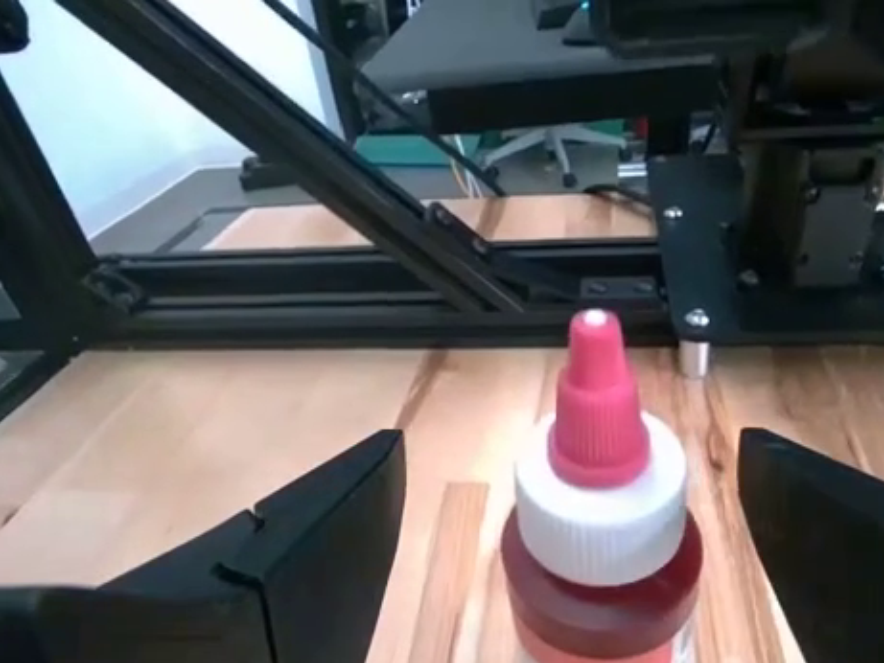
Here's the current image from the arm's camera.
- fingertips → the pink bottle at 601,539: 2 centimetres.
